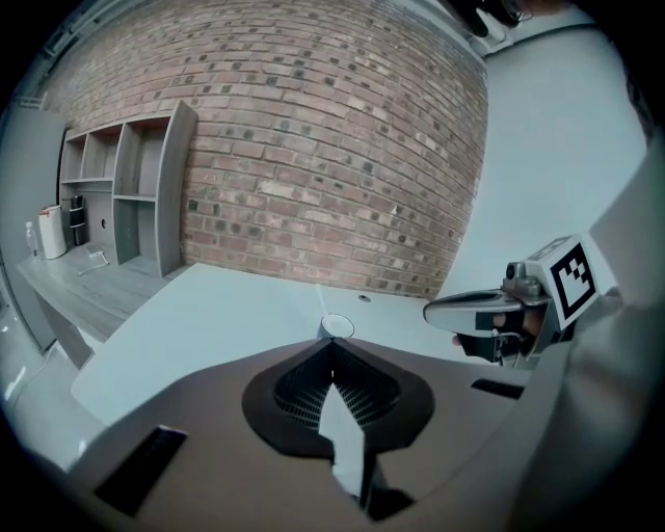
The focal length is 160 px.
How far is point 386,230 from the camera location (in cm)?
63.9

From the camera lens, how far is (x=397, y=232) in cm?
65.3

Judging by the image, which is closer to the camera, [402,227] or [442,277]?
[402,227]

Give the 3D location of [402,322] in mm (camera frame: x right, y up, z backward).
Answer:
(284, -229, -573)

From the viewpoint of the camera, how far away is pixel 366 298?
676mm

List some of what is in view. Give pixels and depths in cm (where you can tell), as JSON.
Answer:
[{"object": "small appliance", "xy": [50, 231]}, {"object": "cup", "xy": [336, 326], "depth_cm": 33.8}]

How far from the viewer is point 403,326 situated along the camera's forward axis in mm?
547

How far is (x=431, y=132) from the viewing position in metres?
0.502

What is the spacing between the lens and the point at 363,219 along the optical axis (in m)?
0.603

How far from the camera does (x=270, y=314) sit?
16.82 inches

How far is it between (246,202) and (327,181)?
0.975 feet

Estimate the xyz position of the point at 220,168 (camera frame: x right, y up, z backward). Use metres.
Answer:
(-0.383, 0.335, -0.427)

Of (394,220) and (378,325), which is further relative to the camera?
(394,220)

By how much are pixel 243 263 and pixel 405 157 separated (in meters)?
0.784

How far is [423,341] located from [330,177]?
26.93 inches

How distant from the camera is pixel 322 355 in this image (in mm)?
87

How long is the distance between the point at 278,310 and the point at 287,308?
0.030 m

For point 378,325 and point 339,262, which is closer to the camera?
point 378,325
